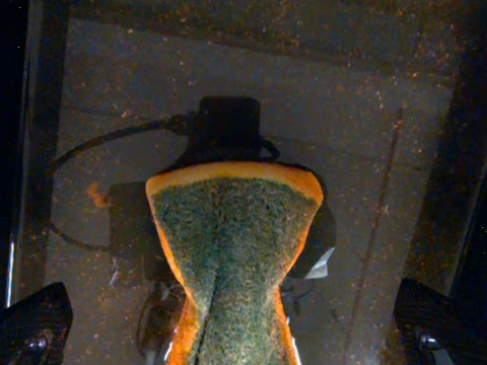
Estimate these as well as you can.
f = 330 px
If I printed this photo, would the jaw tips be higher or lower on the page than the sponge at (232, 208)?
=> lower
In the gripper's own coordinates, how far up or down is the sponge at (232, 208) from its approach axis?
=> up 2.2 centimetres
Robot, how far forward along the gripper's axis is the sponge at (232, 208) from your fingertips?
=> about 1.5 centimetres
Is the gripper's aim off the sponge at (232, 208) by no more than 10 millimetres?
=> no
